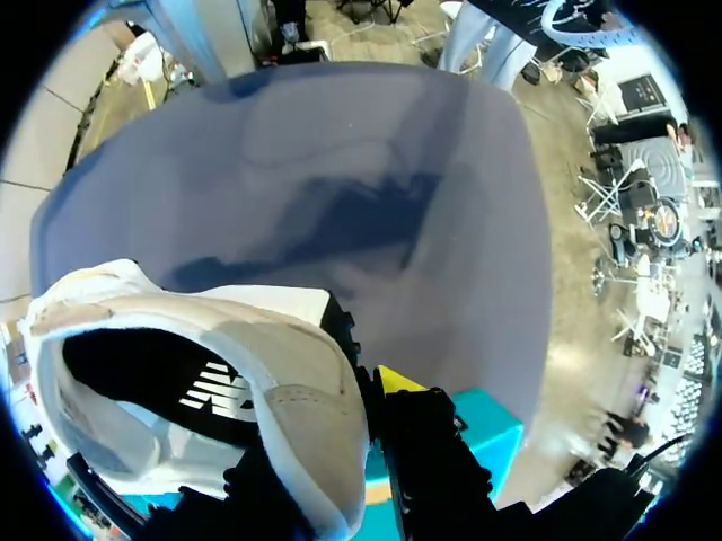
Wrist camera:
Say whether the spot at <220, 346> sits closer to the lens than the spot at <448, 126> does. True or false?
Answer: True.
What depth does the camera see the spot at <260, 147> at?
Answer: Approximately 0.30 m.
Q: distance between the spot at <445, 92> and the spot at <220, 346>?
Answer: approx 0.52 m
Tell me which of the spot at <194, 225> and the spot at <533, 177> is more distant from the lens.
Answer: That would be the spot at <533, 177>.
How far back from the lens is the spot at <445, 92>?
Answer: Maybe 0.34 m.
